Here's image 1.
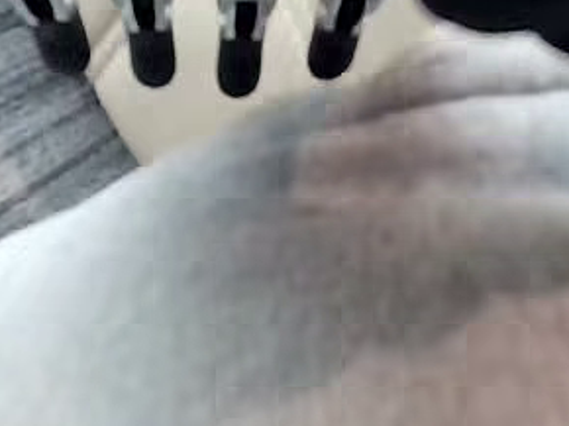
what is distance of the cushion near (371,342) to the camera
About 7.2cm
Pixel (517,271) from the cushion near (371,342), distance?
About 1.9cm
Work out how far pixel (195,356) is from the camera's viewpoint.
About 7.8cm
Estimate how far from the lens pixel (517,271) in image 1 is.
About 7.2cm
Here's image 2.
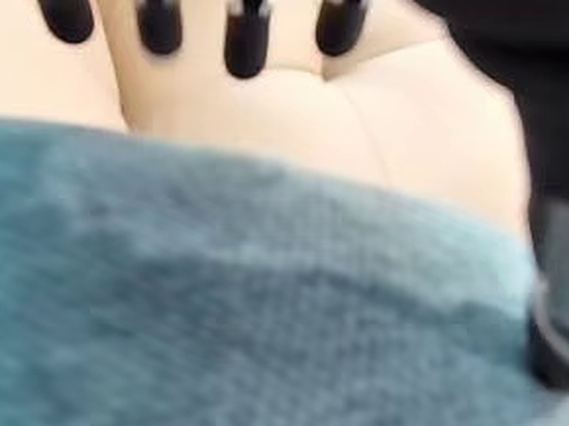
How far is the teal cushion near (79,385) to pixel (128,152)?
About 4.1cm
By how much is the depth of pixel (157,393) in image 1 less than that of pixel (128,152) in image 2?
2.1cm
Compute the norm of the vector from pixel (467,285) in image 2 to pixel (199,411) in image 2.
About 4.9cm
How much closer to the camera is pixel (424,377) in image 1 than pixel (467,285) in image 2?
3.2cm
